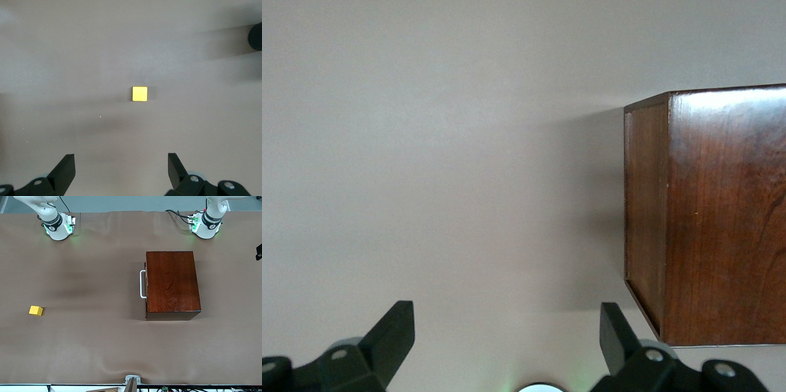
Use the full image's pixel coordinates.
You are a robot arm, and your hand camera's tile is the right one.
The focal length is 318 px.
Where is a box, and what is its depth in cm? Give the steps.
Position in the image: (704, 213)
Edge pixels: (705, 89), (705, 344)
Span in the image = 344 - 89 = 255 px
Real span ~ 33.7 cm
Depth = focal length * real span / span in the image = 318 * 33.7 / 255 = 42.0 cm
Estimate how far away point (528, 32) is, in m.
0.563
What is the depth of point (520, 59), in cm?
57.3
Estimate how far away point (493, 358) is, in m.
0.696
